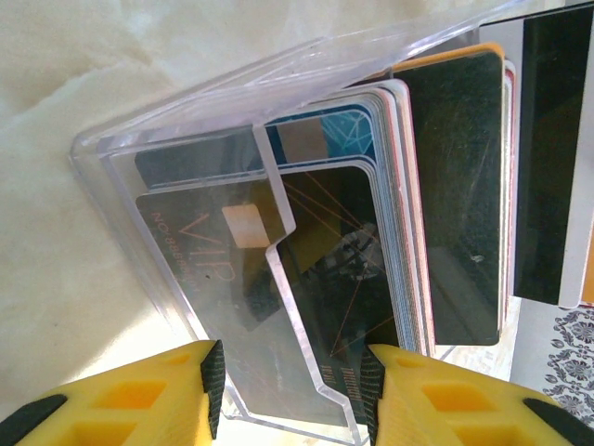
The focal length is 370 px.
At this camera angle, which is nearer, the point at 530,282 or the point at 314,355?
the point at 314,355

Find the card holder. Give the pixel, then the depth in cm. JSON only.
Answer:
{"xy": [187, 177], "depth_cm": 7.8}

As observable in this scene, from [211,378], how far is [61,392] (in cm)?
2.9

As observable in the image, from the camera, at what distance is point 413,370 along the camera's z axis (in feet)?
0.243

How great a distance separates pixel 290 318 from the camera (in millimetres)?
88

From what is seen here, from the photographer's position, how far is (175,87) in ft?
0.316

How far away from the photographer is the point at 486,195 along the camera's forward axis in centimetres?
9.0

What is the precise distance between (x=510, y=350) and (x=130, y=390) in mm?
554

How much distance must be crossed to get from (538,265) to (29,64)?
0.146 m

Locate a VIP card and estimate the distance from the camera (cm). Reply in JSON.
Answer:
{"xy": [200, 265], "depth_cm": 9.1}

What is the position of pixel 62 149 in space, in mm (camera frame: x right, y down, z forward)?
(-51, -17, 80)

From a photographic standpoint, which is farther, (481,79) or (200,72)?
(200,72)

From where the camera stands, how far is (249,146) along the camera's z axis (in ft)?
0.228

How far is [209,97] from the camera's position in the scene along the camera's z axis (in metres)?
0.098

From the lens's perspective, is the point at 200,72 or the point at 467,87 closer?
the point at 467,87

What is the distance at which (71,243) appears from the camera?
8.5cm

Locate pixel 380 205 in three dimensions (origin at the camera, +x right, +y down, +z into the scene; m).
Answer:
(0.017, -0.004, 0.070)

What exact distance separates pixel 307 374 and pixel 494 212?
6.4cm

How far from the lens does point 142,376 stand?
7.1 cm
